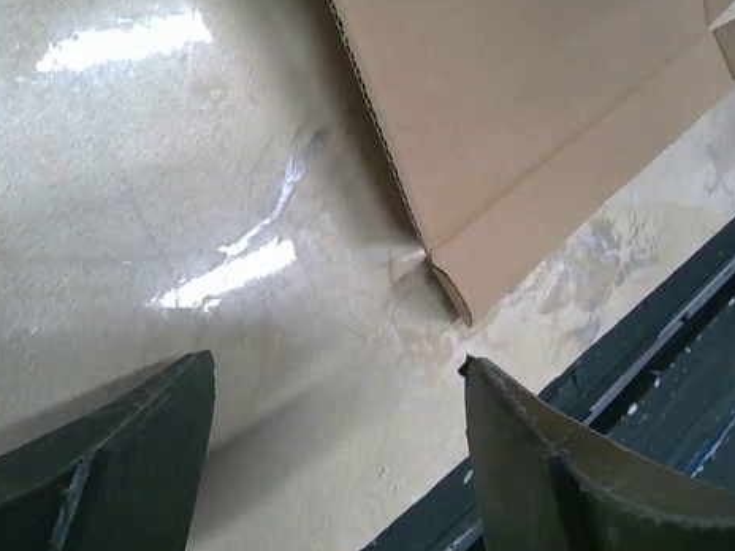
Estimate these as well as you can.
Tell me how much more distant pixel (x=442, y=306) is than pixel (x=103, y=334).
Close to 6.8 cm.
Distance of pixel (x=642, y=418) from the lens?
Depth: 29.0 cm.
What depth would a depth sensor at the camera report for pixel (x=732, y=165)?
It's about 34.5 cm away.
Guess how far pixel (x=582, y=539) is from the lens.
The depth is 7.0 cm.
How much distance separates the camera from pixel (x=441, y=464)?
21.3 cm or so.
Give me the depth of pixel (x=548, y=121).
Somewhere near 23.4 cm.
